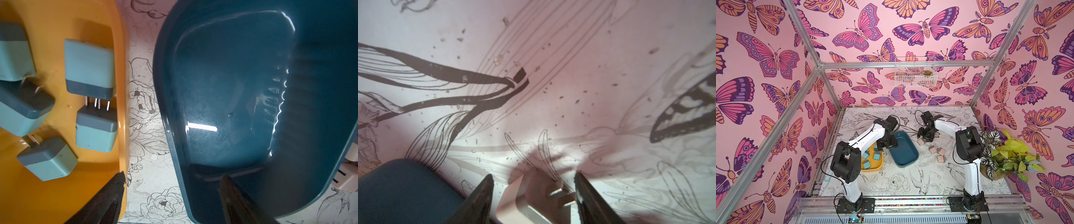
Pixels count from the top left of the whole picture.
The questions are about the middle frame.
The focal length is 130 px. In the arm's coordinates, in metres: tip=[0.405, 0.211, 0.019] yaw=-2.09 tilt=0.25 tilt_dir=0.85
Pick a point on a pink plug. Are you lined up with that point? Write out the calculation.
Pink plug: at (532, 196)
Spot straight below the gripper: (535, 182)
Gap right in the image ≈ 0.000 m
Gap up in the image ≈ -0.001 m
Image right, in the arm's axes = (cos(yaw), sin(yaw)) = (cos(-2.09), sin(-2.09)) = (-0.496, -0.868)
Image up, in the arm's axes = (-sin(yaw), cos(yaw)) = (0.868, -0.496)
Move = gap right · image right + gap up · image up = 0.000 · (-0.496, -0.868) + (-0.001) · (0.868, -0.496) = (-0.001, 0.000) m
Target = tip + move = (0.405, 0.211) + (-0.001, 0.000) = (0.404, 0.211) m
Distance to move = √((-0.001)² + 0.000²) = 0.001 m
Lined up (within 0.02 m)? 0.001 < 0.02, so yes
